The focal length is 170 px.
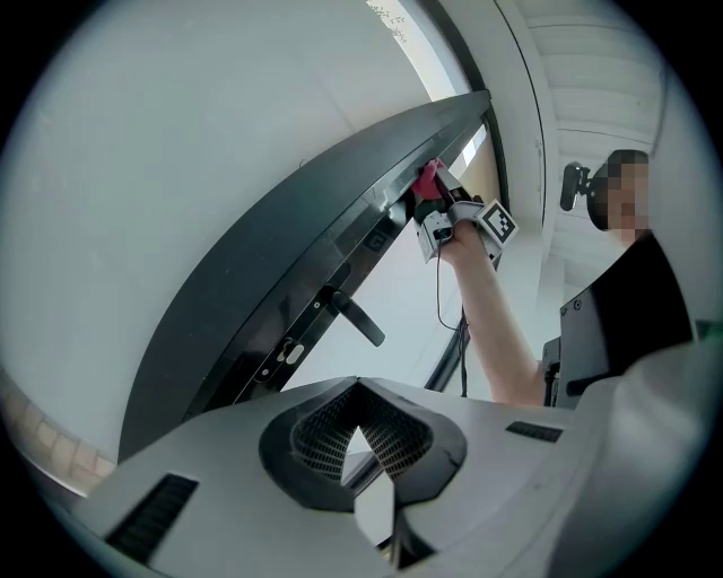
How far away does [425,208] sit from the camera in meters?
0.293

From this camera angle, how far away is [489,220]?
0.223m

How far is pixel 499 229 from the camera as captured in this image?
0.722 feet

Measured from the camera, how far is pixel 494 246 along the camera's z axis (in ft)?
0.764

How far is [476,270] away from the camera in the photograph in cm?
24.6

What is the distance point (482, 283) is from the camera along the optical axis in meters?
0.236

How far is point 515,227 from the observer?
0.217 metres

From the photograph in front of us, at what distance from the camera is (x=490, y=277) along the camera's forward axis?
9.18 inches
